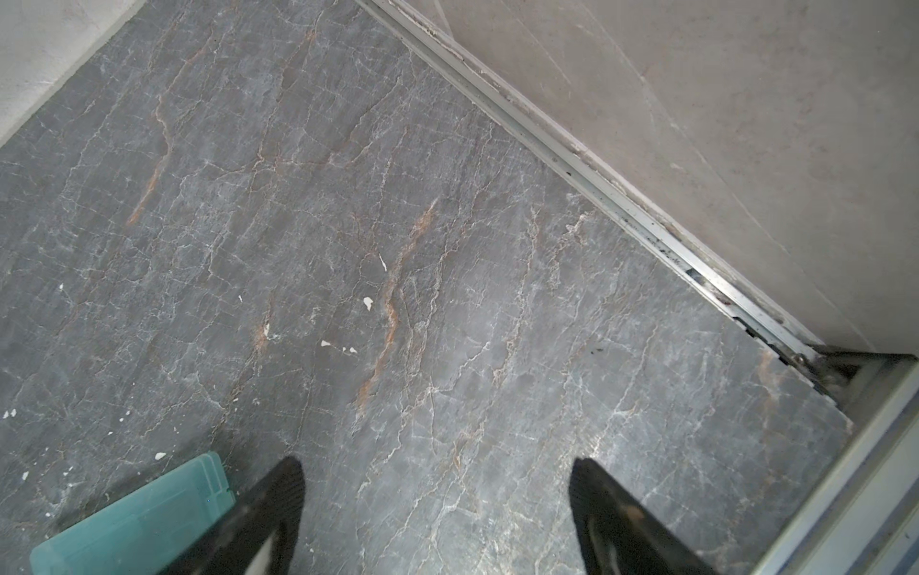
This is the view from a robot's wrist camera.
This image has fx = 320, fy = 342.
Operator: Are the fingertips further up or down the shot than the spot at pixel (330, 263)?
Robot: In the shot, the fingertips appear further down.
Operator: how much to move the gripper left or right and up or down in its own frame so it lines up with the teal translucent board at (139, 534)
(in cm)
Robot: It's 23.7 cm left and 18.3 cm down.
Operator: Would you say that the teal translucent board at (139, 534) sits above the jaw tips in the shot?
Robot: No.
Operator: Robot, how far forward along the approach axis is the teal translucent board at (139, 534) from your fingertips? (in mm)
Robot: Roughly 79 mm ahead of the tips.
